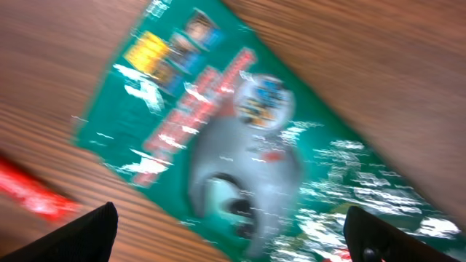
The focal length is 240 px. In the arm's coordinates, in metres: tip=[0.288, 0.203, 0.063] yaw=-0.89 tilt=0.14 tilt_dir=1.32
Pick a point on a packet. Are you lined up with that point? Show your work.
Packet: at (206, 124)
Spot straight below the gripper: (240, 146)
Offset right in the image ≈ -0.024 m
Offset up in the image ≈ 0.015 m
Image right, in the arm's axes = (cos(yaw), sin(yaw)) = (cos(-0.89), sin(-0.89)) = (0.629, -0.777)
Image up, in the arm's axes = (-sin(yaw), cos(yaw)) = (0.777, 0.629)
Move = offset right × image right + offset up × image up = -0.024 × (0.629, -0.777) + 0.015 × (0.777, 0.629) = (-0.003, 0.028) m
Goal = tip + move = (0.288, 0.203) + (-0.003, 0.028) = (0.285, 0.231) m
Length of the move = √((-0.003)² + 0.028²) = 0.028 m
Lined up (within 0.02 m)? 0.028 ≥ 0.02, so no
